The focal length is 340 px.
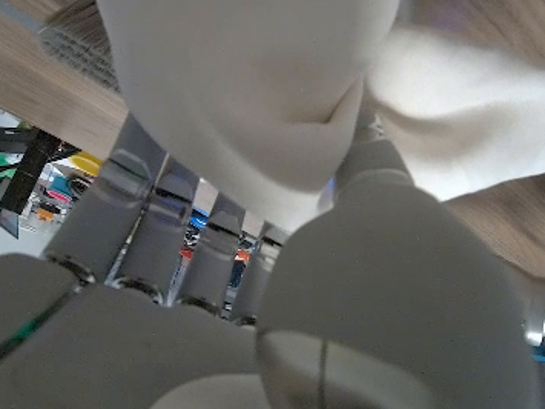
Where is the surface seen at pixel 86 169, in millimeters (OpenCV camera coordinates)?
(-408, -69, 730)

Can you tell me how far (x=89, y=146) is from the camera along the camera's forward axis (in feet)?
1.807

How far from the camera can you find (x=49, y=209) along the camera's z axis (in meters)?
1.802

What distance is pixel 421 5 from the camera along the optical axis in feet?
0.747

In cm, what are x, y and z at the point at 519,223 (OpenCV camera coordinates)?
(29.1, 2.3, 41.9)

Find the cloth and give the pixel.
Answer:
(470, 106)

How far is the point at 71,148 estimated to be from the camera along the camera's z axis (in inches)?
25.58

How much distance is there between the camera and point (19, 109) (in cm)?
49.9

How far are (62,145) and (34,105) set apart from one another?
0.149 meters

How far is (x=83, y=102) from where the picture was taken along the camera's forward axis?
0.433 metres

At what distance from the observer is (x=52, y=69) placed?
39.1 centimetres

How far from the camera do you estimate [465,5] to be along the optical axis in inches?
8.72
